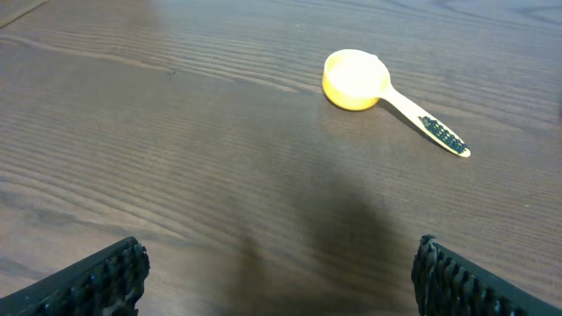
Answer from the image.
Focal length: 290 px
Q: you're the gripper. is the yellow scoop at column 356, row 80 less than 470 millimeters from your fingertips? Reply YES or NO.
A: YES
